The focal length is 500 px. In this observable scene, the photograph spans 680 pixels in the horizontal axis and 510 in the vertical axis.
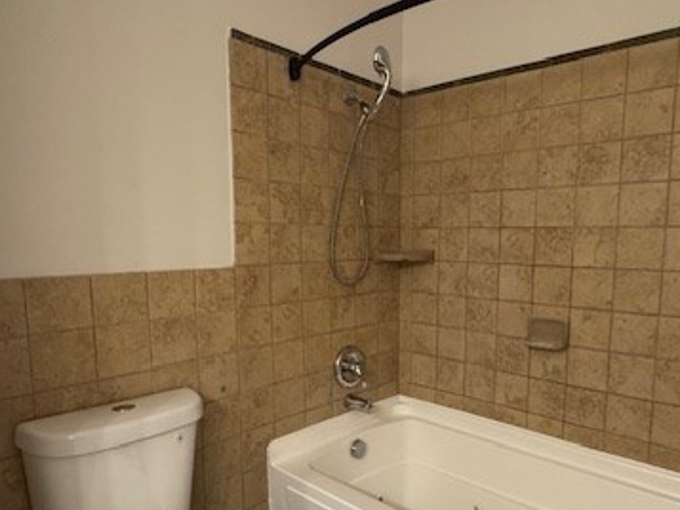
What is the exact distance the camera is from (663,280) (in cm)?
148

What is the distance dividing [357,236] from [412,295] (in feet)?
1.29

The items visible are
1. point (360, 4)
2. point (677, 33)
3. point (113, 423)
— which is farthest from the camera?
point (360, 4)

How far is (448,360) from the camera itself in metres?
2.02

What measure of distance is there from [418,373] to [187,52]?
4.89 ft

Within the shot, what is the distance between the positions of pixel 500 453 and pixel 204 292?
1233 millimetres

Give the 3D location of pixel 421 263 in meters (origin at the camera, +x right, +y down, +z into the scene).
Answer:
(0.36, 0.05, 2.09)

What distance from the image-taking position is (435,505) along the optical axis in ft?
6.26

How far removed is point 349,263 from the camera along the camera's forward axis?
6.34 ft

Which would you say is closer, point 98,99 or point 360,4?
point 98,99

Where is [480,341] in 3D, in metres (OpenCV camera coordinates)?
(0.57, 0.35, 1.92)

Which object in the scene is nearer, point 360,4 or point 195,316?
point 195,316

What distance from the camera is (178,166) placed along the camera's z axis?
1470mm

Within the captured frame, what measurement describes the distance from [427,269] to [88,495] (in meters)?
1.42

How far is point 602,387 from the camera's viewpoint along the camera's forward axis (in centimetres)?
161

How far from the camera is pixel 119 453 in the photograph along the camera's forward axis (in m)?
1.20

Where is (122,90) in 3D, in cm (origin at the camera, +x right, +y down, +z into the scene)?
(-55, -42, 137)

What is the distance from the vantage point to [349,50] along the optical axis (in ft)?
6.30

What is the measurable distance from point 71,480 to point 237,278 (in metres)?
0.69

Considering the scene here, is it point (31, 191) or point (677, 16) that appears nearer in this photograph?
point (31, 191)

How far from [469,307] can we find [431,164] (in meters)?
0.61

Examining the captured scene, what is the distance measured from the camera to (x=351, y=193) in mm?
1931

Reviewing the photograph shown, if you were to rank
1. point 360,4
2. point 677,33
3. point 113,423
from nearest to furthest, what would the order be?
point 113,423, point 677,33, point 360,4
